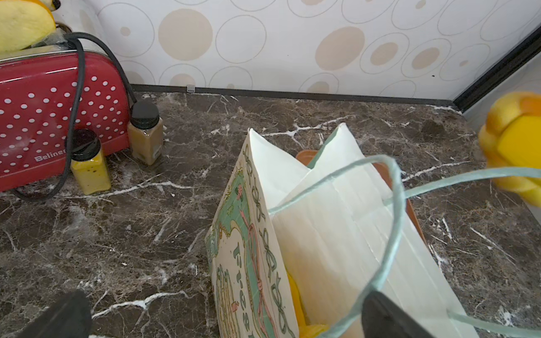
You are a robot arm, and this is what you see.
1. Measure the spot at <279, 78> to the spot at <97, 112>, straight line. In cm, please. No need to be exact.
42 cm
2. Along the viewing direction, how far away is the spot at <279, 78>? In cm, please. No need to be exact.
66 cm
3. I'm wondering how far the spot at <391, 108> is from the spot at <294, 44>. In cm, please. No need to be exact.
30 cm
4. Using depth, how far is the spot at <103, 269> from the spot at <447, 312>? In cm, please. No need to be exact.
38 cm
